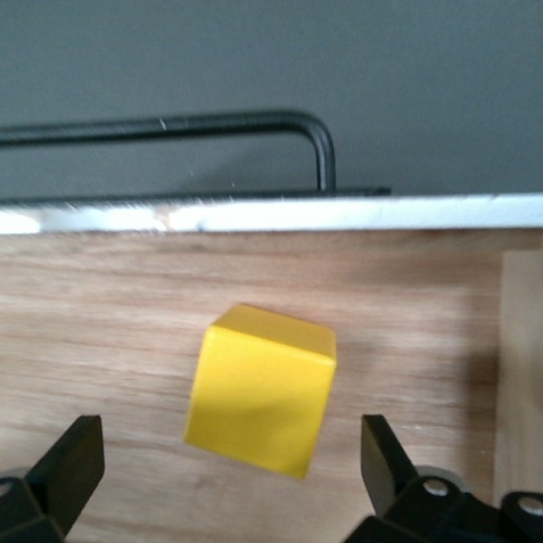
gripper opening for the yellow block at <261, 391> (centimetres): 5.1
